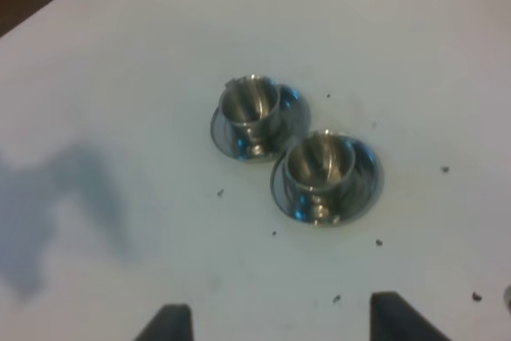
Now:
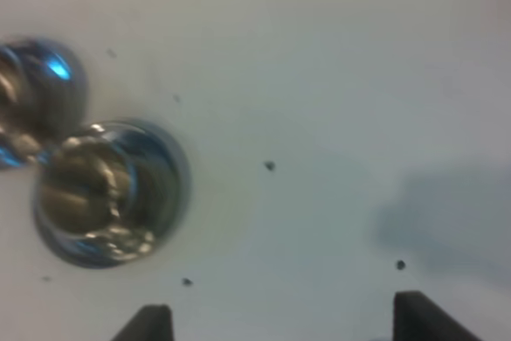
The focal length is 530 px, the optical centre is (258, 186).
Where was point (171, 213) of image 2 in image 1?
[370, 192]
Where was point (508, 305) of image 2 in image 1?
out of view
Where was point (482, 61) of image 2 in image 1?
out of view
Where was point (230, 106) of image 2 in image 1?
[415, 130]
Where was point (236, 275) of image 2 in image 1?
[418, 241]
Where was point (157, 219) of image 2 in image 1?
[363, 189]
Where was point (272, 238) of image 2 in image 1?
[449, 217]
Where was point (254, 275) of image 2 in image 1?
[433, 242]
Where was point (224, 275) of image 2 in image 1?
[408, 241]
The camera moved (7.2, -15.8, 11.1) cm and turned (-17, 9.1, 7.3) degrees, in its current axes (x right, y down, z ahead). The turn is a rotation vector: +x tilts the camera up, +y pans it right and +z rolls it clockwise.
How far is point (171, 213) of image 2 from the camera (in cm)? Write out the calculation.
Match in image 1: (370, 192)
Lens distortion: small
With the camera's turn undone = (370, 192) rotated by (17, -9.1, -7.3) degrees = (276, 23)
Parallax in y = 23 - 213 = -190 px
Pixels from centre = 23 - 186 = -163 px
Depth = (focal length · move down - pixels from centre · move ahead) / parallax = (530 · (-15.8) - (-163) · 11.1) / (-190) = (-8374 - (-1809.3)) / (-190) = -6564.7 / (-190) = 34.6 cm
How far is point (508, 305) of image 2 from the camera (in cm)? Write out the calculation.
Match in image 1: out of view, so can't triangulate
Depth ≈ 30.7 cm
